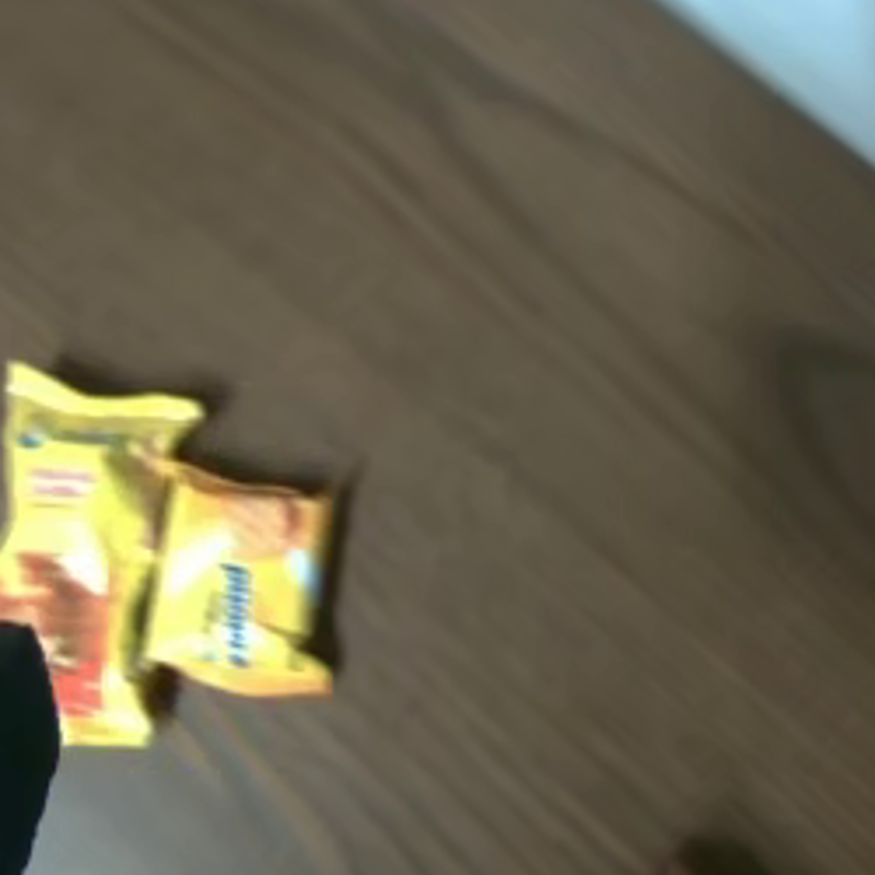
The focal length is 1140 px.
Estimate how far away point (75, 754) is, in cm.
37.7
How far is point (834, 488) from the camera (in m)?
0.453
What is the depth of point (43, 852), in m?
0.366
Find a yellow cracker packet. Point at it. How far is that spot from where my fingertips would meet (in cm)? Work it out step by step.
Where the fingertips would meet: at (552, 687), depth ≈ 9.5 cm
Yellow cracker packet: at (250, 530), depth ≈ 38.4 cm
Ahead = object depth − fingertip depth = 38.4 − 9.5 = 28.9 cm
Right of the fingertips ≈ -10.5 cm
Down from the fingertips ≈ 4.9 cm
Distance = √(ahead² + right² + down²) = √(28.9² + (-10.5)² + 4.9²) = 31.1 cm
